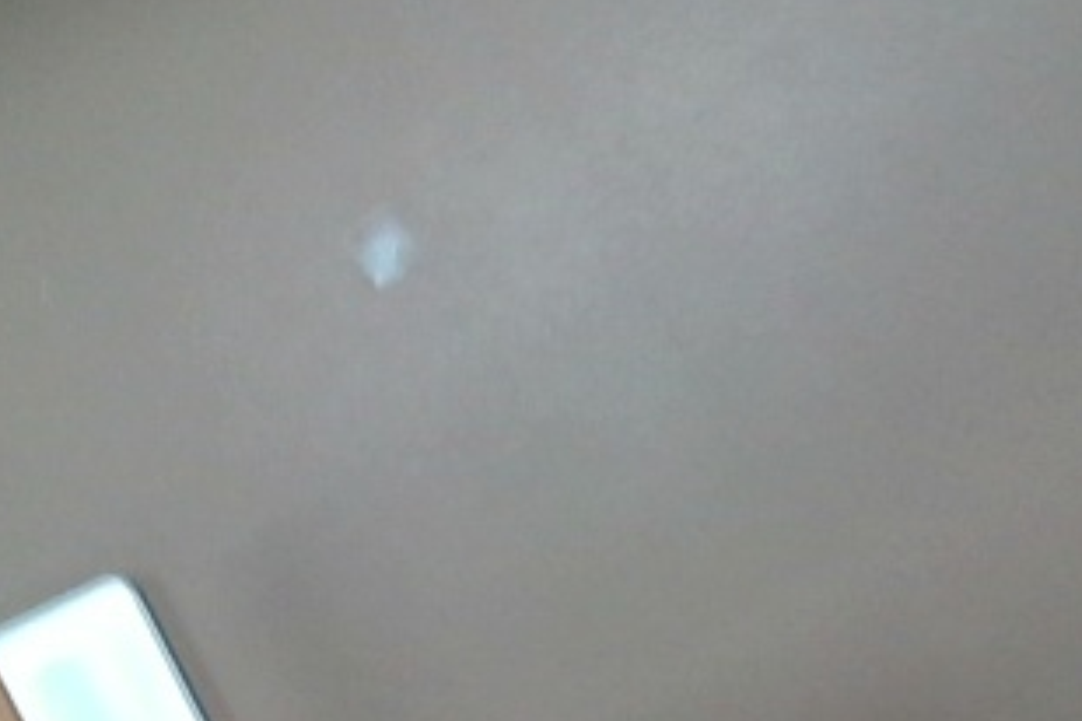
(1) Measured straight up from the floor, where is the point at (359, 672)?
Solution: 0.0 centimetres
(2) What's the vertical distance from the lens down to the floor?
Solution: 61.5 centimetres
